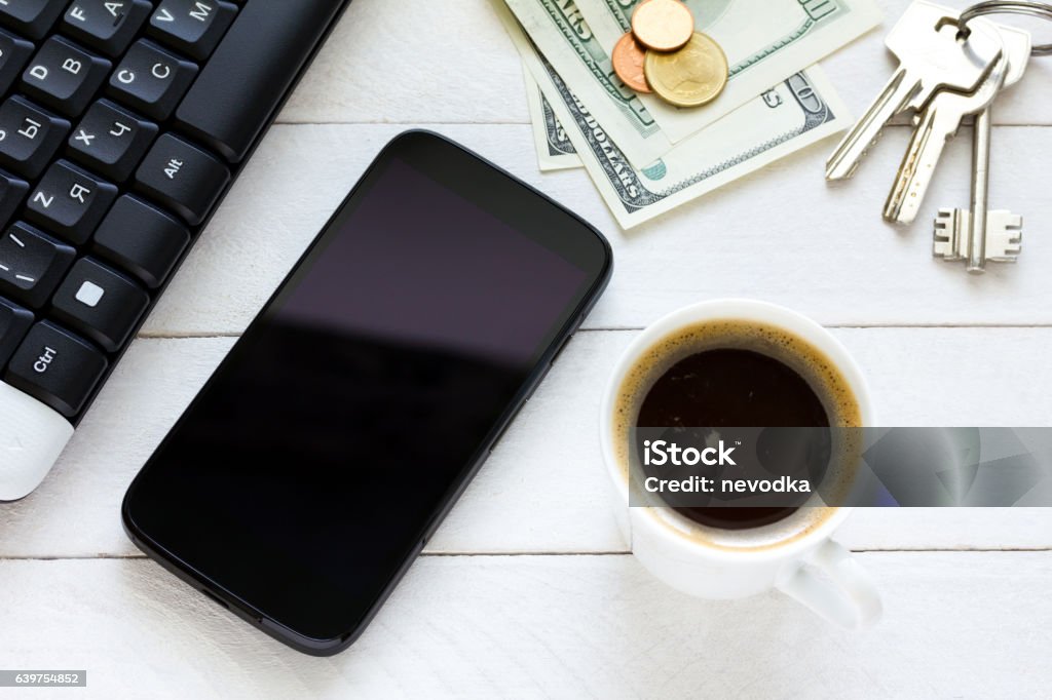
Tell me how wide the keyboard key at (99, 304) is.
around 2.0 cm
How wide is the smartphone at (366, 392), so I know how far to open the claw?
around 6.8 cm
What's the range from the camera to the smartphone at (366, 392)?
around 39.4 cm
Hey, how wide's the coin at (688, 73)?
around 2.2 cm
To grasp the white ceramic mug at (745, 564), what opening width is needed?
around 6.2 cm
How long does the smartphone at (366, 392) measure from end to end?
around 13.2 cm
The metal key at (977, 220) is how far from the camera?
around 40.4 cm
